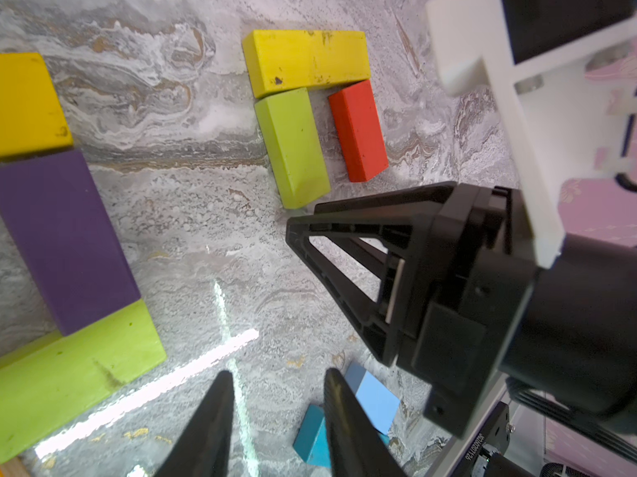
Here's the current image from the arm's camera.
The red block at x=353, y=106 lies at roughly 0.19 metres from the camera.
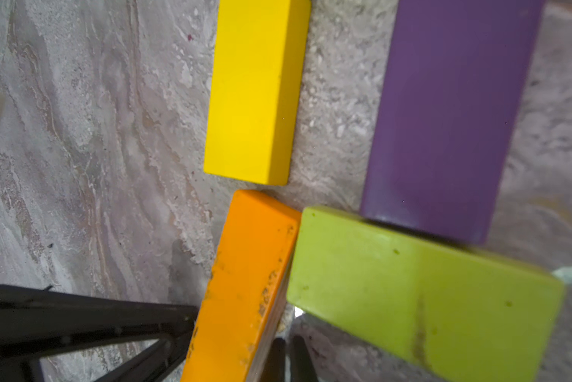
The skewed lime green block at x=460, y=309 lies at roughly 0.06 metres from the camera.
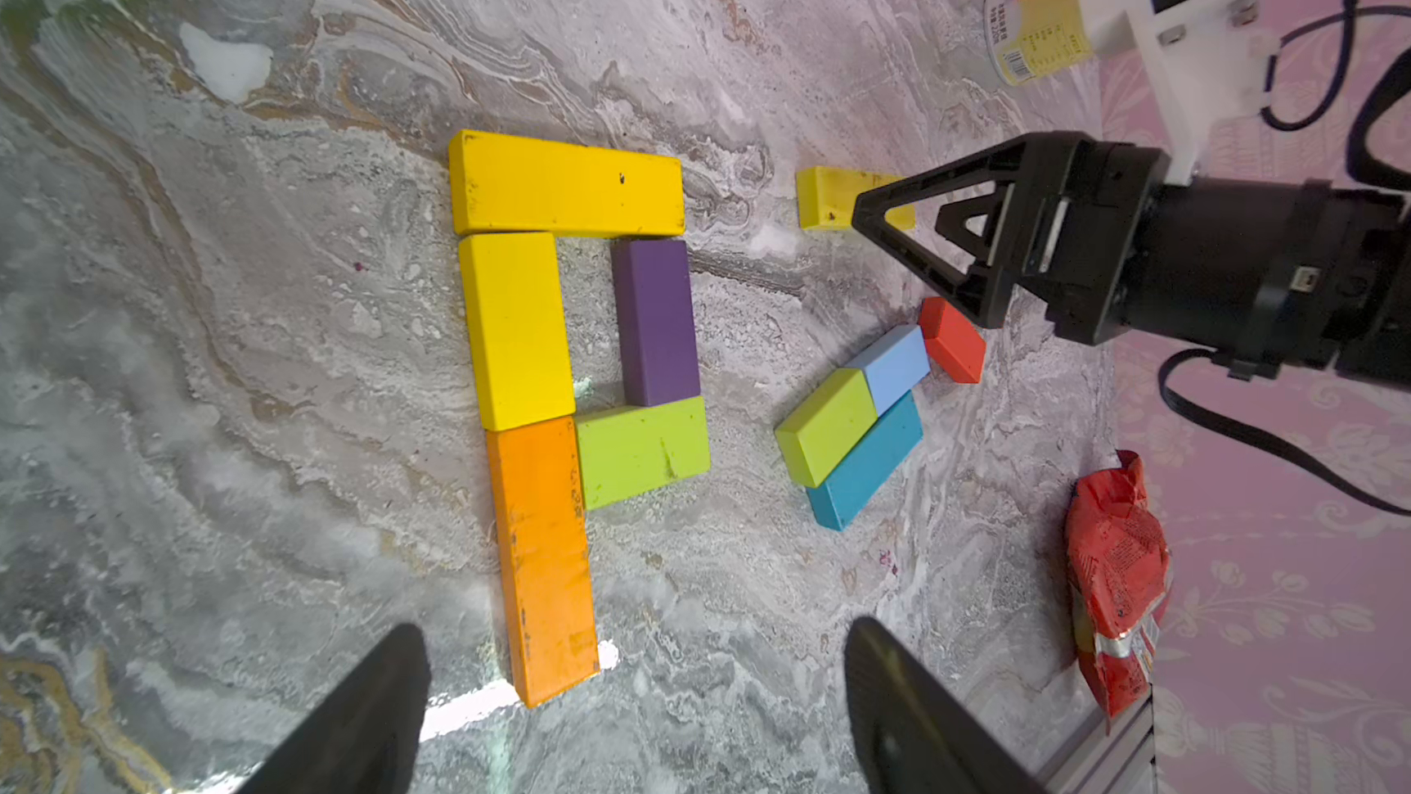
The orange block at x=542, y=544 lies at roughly 0.19 metres from the camera.
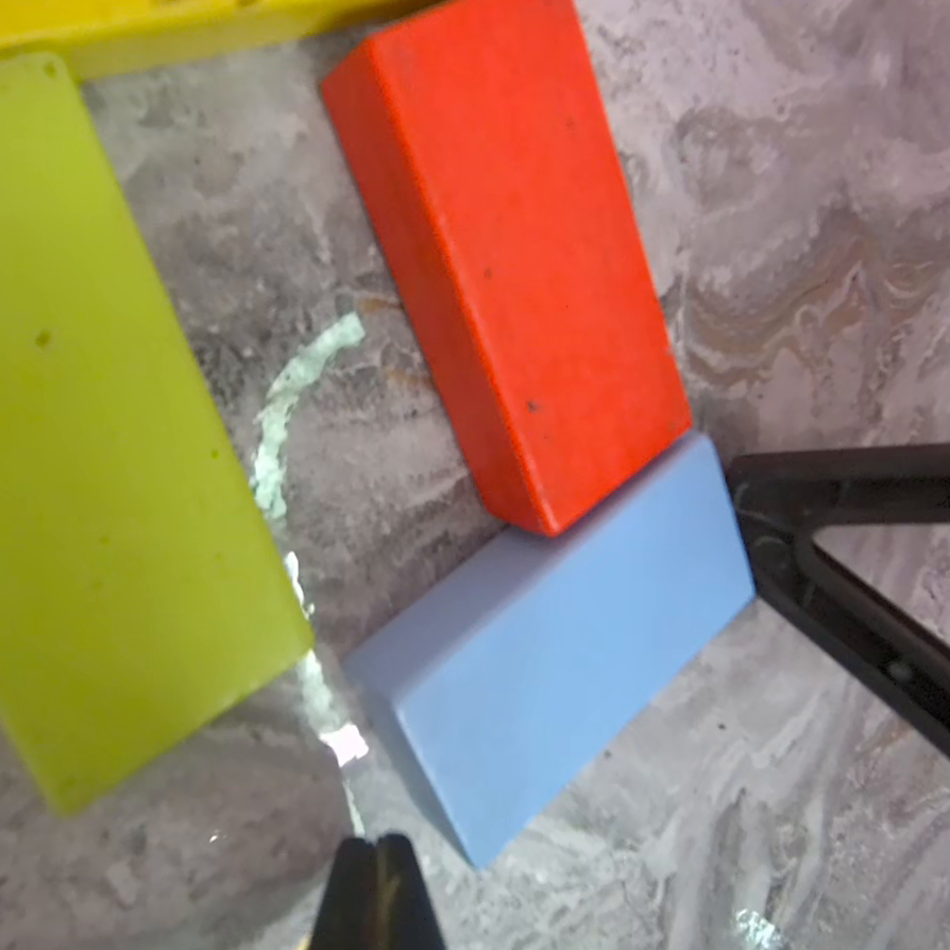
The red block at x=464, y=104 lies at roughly 0.08 metres from the camera.
